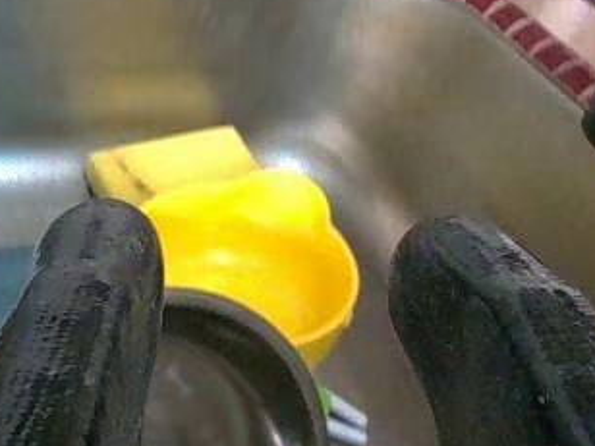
<question>Verify: pixel x=418, y=215 has smaller depth from the camera than pixel x=534, y=209. Return a boolean.</question>
<answer>false</answer>
<question>Verify: pixel x=58, y=394 has smaller depth from the camera than pixel x=190, y=333. Return a boolean.</question>
<answer>true</answer>
<question>Verify: pixel x=429, y=226 has smaller depth from the camera than pixel x=539, y=70. Return a boolean.</question>
<answer>true</answer>
<question>What is the true 3D distance from pixel x=58, y=394 to pixel x=228, y=80?</question>
<answer>39.5 cm</answer>
<question>How much distance separates the camera from pixel x=228, y=80?</question>
<answer>44.5 cm</answer>
<question>Can you measure pixel x=418, y=215 to pixel x=539, y=70?</question>
<answer>11.1 cm</answer>
